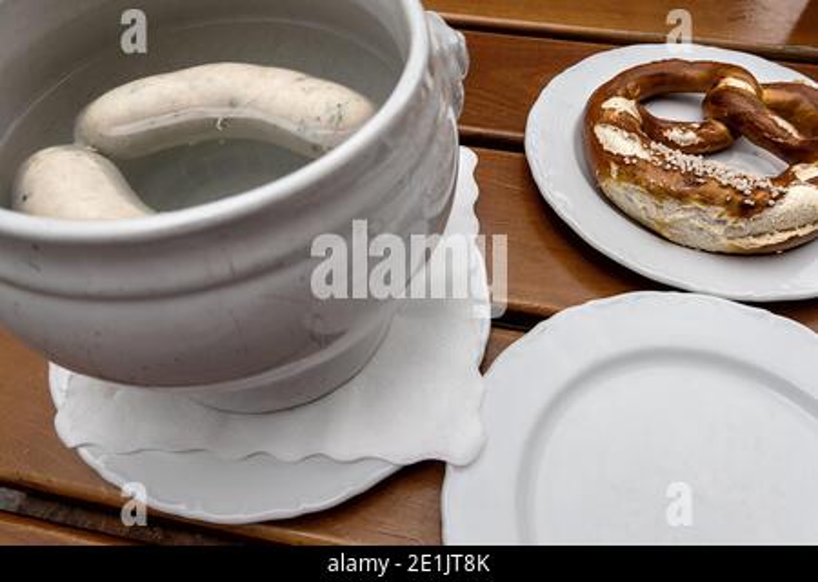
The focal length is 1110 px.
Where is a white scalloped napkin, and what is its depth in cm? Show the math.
Location: (340, 422)
Edges: (68, 444), (482, 353)
Size in pixels = √((482 - 68)² + (444 - 353)²) = 424 px
True size ≈ 17.0 cm
Distance from the camera = focal length · true size / size in pixels = 1110 · 17.0 / 424 = 44.5 cm
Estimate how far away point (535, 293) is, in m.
0.50
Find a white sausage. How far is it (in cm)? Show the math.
Location: (224, 111)
Edges: (79, 119), (373, 108)
Size in pixels = √((373 - 79)² + (119 - 108)²) = 294 px
True size ≈ 11.8 cm
Distance from the camera = focal length · true size / size in pixels = 1110 · 11.8 / 294 = 44.6 cm
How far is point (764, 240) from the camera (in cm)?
51.1
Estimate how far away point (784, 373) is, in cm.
44.9
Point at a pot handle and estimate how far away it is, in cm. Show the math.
Location: (449, 57)
Edges: (437, 13), (462, 110)
Size in pixels = √((462 - 437)² + (110 - 13)²) = 100 px
True size ≈ 3.6 cm
Distance from the camera = focal length · true size / size in pixels = 1110 · 3.6 / 100 = 40.0 cm
